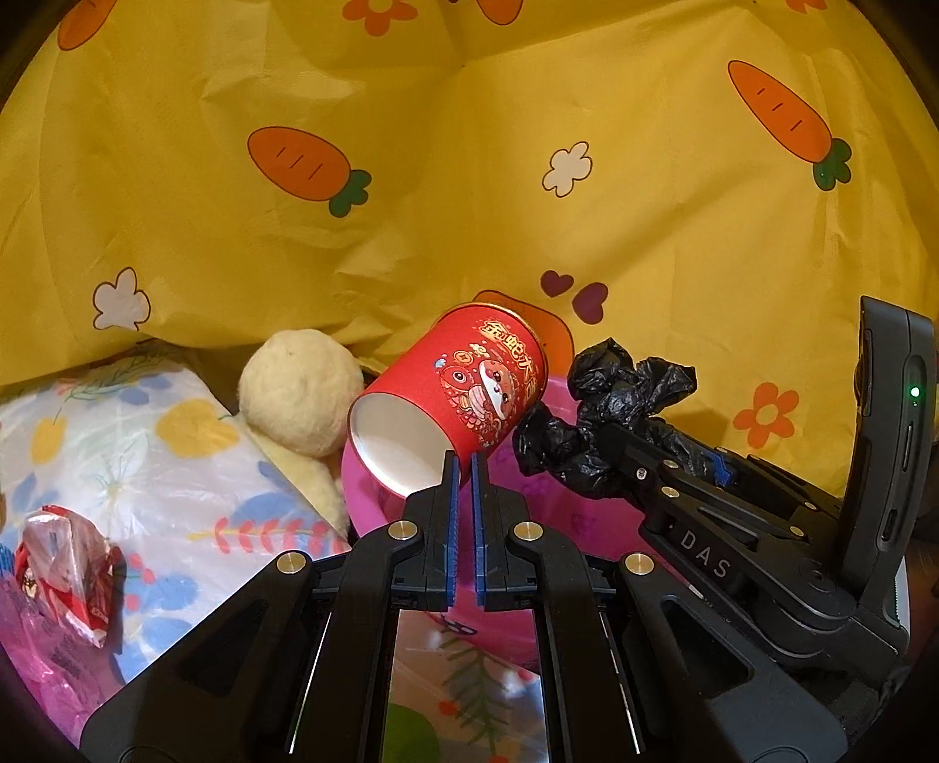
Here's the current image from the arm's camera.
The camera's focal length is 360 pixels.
the red paper cup @ (464, 385) - width = 2.1 in
the beige plush ball @ (298, 388)/the red paper cup @ (464, 385) farther from lens = the beige plush ball
real length of the red paper cup @ (464, 385) = 3.9 in
the beige plush ball @ (298, 388) → the red paper cup @ (464, 385) length = 9.5 in
